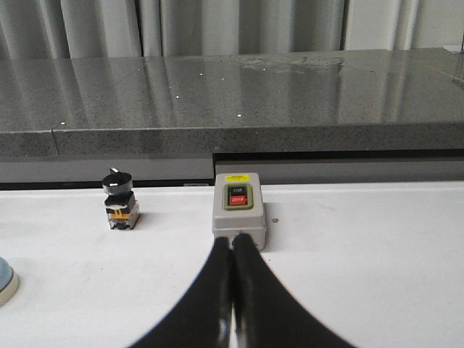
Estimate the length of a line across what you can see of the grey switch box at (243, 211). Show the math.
Physical span: about 5.6 cm
Opposite edges: (213, 211), (264, 211)
Span in the image = 264 - 213 = 51 px
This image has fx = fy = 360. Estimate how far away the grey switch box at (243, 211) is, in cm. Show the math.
Depth = focal length * physical span / span in the image = 360 * 5.6 / 51 = 39.5 cm
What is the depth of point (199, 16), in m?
1.060
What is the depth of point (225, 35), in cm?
105.7
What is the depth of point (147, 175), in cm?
54.4
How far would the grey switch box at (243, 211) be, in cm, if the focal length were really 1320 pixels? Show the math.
Depth = focal length * physical span / span in the image = 1320 * 5.6 / 51 = 144.9 cm
